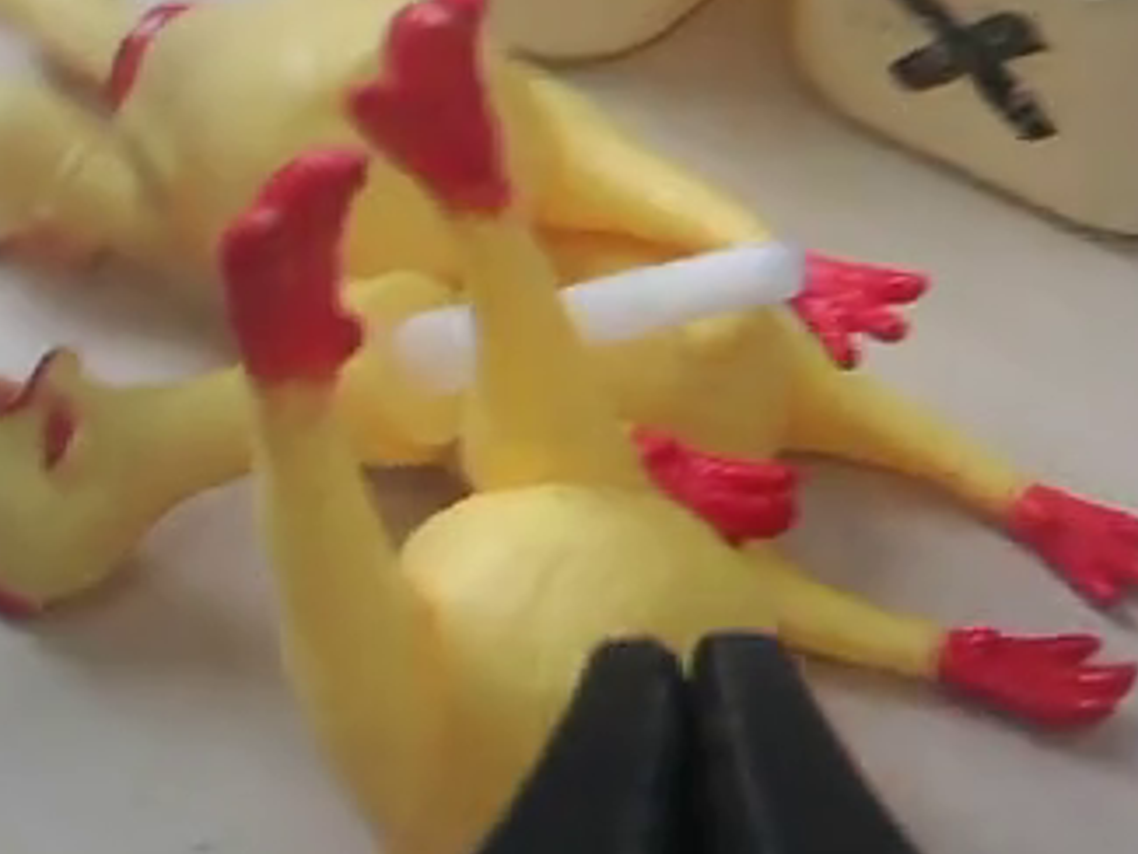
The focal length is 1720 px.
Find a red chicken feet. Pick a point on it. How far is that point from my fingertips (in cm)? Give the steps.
Where the fingertips would meet: at (678, 762), depth ≈ 12.0 cm
Red chicken feet: at (1101, 547), depth ≈ 43.5 cm
Ahead = object depth - fingertip depth = 43.5 - 12.0 = 31.5 cm
Right of the fingertips ≈ 10.5 cm
Down from the fingertips ≈ 2.9 cm
Straight-line distance = √(ahead² + right² + down²) = √(31.5² + 10.5² + 2.9²) = 33.3 cm
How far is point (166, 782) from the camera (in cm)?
40.2
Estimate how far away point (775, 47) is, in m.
0.584
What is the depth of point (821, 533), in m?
0.451
